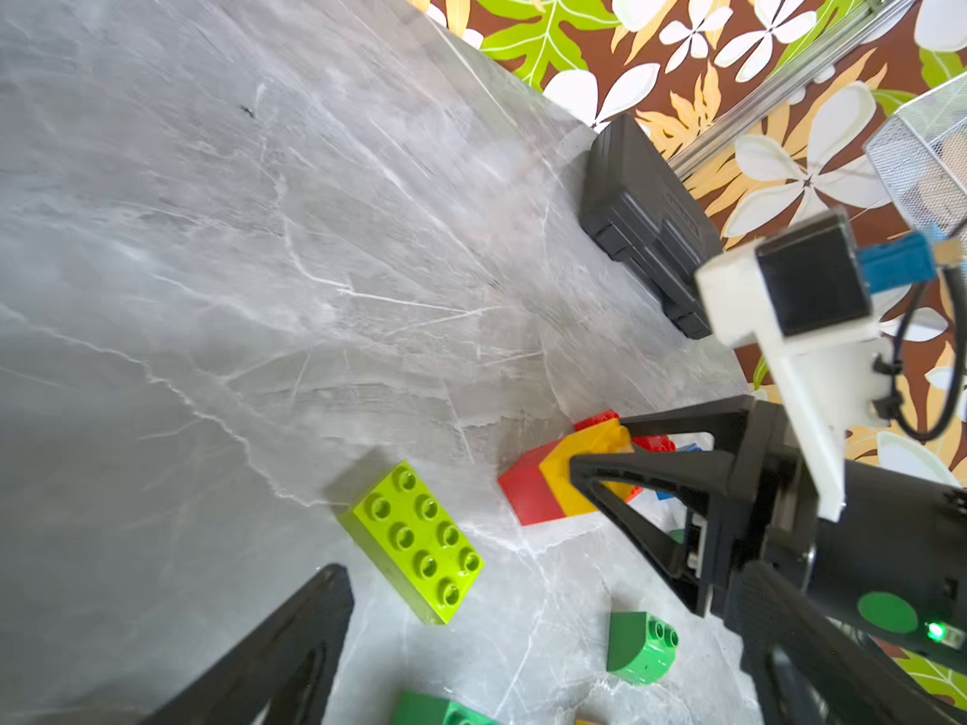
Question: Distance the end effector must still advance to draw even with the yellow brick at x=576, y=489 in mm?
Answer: About 96 millimeters.

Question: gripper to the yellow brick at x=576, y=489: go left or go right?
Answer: Right, judging by the image.

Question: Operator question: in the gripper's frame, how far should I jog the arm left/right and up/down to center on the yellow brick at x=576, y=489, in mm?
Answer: You'd move 18 millimeters to the right and 62 millimeters down.

